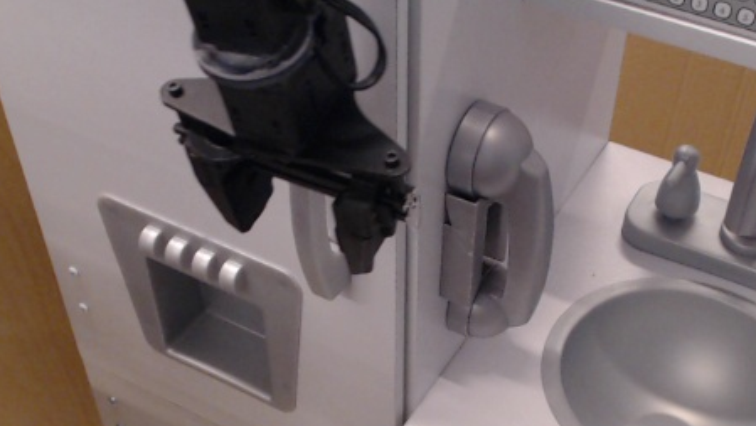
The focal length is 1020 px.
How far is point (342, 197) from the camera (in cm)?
37.6
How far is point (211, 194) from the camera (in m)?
0.412
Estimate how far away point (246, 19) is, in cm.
31.0
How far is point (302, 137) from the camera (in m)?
0.359
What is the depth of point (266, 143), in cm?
36.4
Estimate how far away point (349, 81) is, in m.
0.377
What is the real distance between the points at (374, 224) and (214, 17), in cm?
9.8
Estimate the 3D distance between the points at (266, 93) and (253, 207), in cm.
10.0
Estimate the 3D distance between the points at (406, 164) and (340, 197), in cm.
3.2
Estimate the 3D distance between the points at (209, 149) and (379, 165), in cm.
7.4
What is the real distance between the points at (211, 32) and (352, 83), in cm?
7.1
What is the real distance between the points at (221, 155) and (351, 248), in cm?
6.1
